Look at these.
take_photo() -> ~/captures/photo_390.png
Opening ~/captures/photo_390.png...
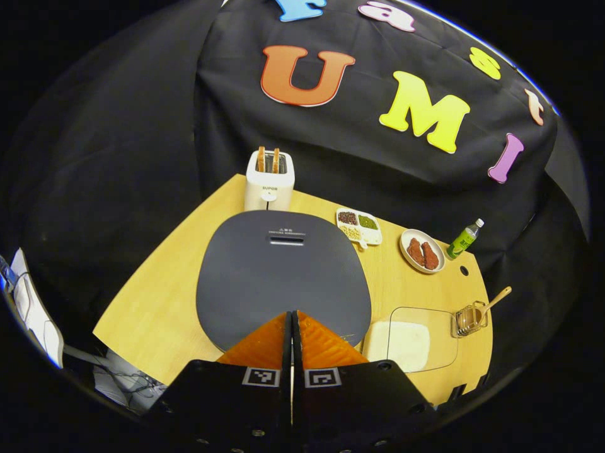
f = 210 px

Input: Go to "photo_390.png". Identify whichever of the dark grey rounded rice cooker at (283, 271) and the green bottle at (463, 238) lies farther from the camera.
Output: green bottle
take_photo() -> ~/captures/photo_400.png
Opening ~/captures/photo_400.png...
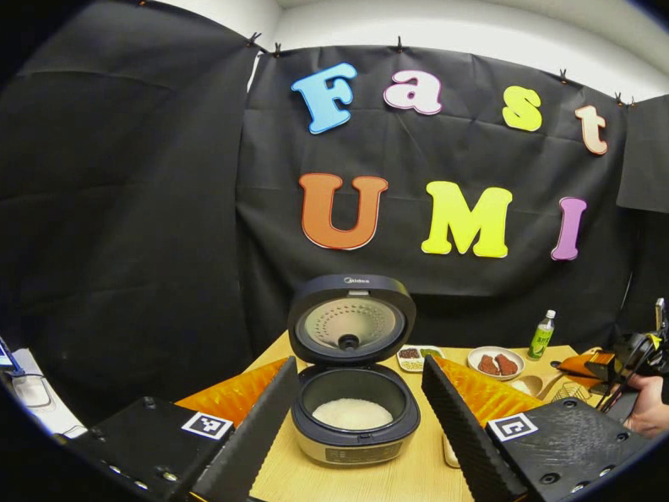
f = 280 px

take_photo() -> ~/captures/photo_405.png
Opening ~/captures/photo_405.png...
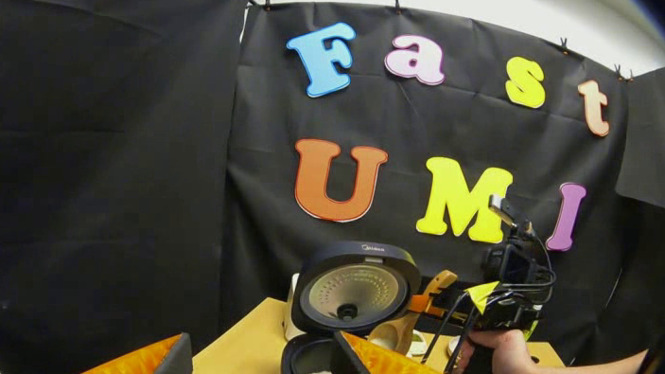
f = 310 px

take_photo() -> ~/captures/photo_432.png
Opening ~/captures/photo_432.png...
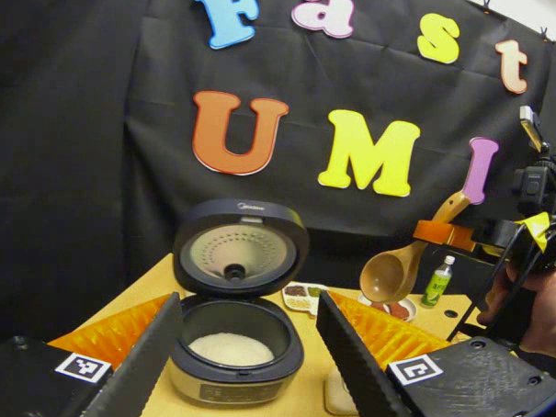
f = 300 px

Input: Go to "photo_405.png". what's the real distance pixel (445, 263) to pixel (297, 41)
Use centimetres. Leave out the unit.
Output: 105.8
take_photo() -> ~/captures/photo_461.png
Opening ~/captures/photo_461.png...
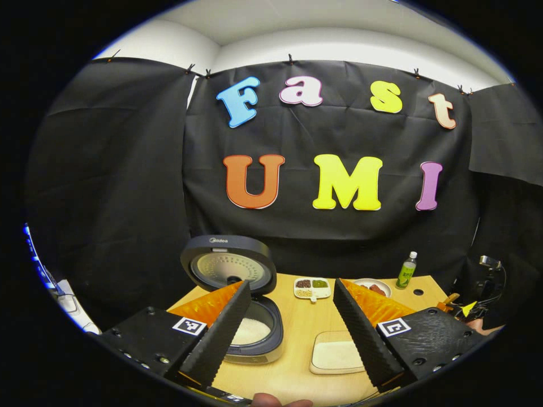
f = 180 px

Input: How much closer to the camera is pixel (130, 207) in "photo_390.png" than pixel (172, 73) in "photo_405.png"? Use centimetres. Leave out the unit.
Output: 21.0
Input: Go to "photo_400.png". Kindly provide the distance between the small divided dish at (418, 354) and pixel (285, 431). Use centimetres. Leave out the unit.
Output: 48.4
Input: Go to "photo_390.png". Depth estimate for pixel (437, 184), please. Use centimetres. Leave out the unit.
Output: 64.8
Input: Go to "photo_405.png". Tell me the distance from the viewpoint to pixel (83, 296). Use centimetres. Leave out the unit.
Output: 53.7
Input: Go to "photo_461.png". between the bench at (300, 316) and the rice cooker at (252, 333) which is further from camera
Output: bench
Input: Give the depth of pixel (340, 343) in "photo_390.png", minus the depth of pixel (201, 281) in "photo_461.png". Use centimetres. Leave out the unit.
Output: -31.0
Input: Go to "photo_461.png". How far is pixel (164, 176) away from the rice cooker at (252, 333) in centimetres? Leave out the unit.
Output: 85.3
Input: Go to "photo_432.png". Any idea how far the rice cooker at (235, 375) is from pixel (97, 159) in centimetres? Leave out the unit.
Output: 80.7
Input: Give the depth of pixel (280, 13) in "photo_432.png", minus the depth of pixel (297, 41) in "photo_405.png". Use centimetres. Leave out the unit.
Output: -23.7
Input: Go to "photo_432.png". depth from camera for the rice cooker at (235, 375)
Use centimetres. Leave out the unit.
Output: 35.0
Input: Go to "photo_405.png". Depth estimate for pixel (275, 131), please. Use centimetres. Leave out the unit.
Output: 104.1
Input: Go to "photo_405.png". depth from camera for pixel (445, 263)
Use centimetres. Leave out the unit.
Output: 95.9
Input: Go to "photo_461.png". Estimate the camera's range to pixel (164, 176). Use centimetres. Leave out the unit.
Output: 80.0
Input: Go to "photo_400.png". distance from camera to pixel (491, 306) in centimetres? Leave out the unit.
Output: 85.6
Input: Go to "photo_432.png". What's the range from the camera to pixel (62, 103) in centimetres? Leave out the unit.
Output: 60.2
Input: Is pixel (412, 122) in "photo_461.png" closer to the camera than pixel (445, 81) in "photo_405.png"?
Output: Yes.
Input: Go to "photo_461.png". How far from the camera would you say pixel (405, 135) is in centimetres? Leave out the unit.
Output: 64.3
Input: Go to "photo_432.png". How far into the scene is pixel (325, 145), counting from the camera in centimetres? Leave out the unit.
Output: 93.1
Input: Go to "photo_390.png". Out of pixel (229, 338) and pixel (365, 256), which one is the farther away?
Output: pixel (365, 256)
